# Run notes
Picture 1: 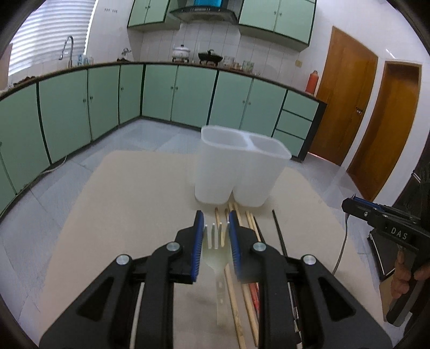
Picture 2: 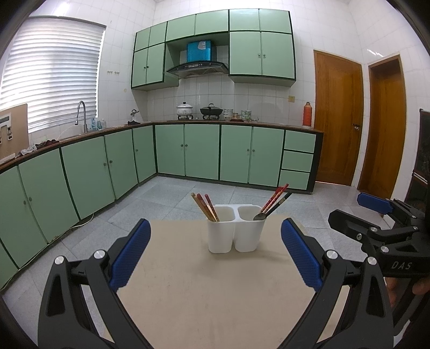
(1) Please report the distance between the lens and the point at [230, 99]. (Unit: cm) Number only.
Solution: 223.5
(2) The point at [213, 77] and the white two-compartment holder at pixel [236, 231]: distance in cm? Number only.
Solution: 240.4
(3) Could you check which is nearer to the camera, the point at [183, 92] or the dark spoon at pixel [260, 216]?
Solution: dark spoon at pixel [260, 216]
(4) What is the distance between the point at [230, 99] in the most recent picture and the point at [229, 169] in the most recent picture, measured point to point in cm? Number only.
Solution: 106.1
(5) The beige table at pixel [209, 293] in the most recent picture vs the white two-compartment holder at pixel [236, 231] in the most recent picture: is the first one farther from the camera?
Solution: Nope
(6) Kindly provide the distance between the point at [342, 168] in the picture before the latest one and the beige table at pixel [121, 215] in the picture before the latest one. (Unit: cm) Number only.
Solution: 292.4
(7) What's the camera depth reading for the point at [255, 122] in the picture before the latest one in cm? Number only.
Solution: 169.7
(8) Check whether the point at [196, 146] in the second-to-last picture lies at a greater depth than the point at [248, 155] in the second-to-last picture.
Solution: Yep
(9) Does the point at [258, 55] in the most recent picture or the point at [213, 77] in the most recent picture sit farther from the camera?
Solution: point at [213, 77] in the most recent picture
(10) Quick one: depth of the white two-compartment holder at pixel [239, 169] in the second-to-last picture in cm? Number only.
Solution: 26.2
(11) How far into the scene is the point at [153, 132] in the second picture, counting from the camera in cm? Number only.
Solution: 214.5
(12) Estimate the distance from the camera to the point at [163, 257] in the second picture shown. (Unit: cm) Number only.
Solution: 40.7
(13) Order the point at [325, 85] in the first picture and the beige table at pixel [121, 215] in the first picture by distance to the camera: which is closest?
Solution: beige table at pixel [121, 215] in the first picture
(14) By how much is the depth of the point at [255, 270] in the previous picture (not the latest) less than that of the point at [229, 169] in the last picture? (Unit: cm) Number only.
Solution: 197.0
